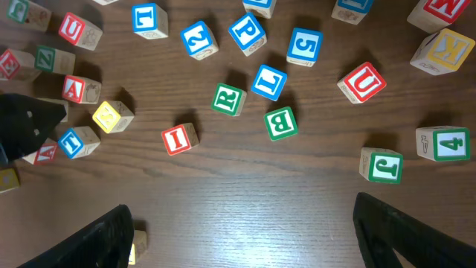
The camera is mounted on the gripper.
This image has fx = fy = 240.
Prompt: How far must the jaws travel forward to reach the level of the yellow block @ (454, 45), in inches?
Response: Around 6.4 in.

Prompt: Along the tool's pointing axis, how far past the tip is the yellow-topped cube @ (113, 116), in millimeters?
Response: Around 202 mm.

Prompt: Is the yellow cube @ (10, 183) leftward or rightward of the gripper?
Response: Left.

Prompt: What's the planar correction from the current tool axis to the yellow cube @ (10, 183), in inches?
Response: Left 13.3 in, then down 5.8 in.

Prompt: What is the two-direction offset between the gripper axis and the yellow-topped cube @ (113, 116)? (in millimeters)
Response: Left 150 mm, then down 33 mm.

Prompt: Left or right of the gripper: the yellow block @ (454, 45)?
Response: Right.

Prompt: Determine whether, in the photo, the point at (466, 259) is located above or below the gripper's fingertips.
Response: Below.

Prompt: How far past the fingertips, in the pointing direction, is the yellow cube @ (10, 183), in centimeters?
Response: Around 22.0 cm.

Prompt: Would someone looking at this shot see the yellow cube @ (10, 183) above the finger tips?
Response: Yes.

